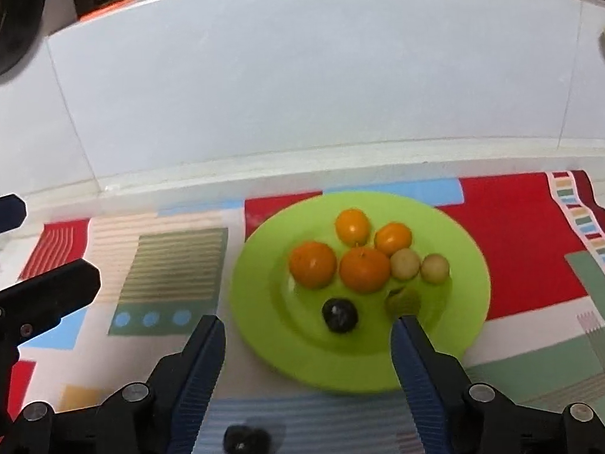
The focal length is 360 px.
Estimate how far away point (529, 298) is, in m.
0.272
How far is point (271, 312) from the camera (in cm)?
27.9
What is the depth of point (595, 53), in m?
0.294
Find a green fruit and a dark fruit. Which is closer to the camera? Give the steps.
Green fruit: at (402, 301), depth ≈ 25.8 cm
Dark fruit: at (245, 445), depth ≈ 18.7 cm
Comparison: 18.7 < 25.8
Closer: dark fruit
